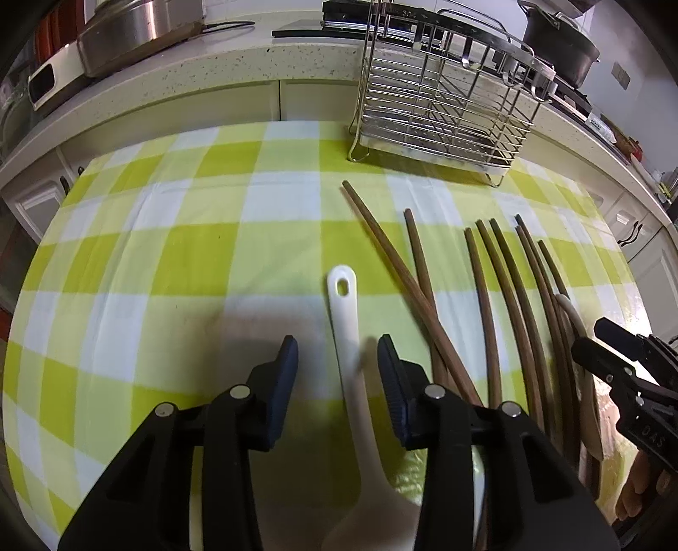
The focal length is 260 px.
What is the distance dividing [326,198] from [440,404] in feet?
0.530

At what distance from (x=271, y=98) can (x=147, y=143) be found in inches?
6.74

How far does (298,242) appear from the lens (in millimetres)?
167

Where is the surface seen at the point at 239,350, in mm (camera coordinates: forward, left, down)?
(128, 52, 37)

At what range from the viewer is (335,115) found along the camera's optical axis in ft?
0.837

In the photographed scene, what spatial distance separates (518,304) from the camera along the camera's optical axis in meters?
0.158

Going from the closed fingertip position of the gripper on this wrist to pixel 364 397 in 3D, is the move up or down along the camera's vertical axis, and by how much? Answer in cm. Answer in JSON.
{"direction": "down", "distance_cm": 2.3}

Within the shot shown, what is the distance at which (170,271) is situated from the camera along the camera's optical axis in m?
0.148

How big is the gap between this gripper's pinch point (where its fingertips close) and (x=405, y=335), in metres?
0.039

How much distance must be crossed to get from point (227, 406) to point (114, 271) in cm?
15.8

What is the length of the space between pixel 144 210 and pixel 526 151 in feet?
1.542

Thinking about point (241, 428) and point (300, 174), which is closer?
point (241, 428)

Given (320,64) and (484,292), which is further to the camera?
(320,64)

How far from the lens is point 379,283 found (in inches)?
6.15

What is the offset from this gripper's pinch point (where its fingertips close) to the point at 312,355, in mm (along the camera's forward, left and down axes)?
(0, 13, 4)

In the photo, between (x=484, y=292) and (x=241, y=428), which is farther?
(x=484, y=292)

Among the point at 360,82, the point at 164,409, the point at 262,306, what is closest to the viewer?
the point at 164,409

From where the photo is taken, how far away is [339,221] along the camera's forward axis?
179mm

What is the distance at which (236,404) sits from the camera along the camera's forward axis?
7.1 cm

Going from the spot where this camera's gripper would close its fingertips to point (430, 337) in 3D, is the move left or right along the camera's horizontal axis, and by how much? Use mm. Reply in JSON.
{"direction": "right", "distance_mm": 53}

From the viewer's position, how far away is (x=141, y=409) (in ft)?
0.333

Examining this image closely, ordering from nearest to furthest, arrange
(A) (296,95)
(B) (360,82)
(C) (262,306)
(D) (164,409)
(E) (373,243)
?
(D) (164,409) < (C) (262,306) < (E) (373,243) < (B) (360,82) < (A) (296,95)

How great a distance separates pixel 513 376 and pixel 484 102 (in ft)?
0.863

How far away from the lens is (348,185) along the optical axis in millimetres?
197

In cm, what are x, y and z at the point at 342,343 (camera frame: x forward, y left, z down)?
(13.3, -0.2, 3.4)

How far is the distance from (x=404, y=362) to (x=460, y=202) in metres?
0.170

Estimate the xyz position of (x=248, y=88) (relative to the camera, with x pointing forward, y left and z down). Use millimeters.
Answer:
(210, 95, -202)
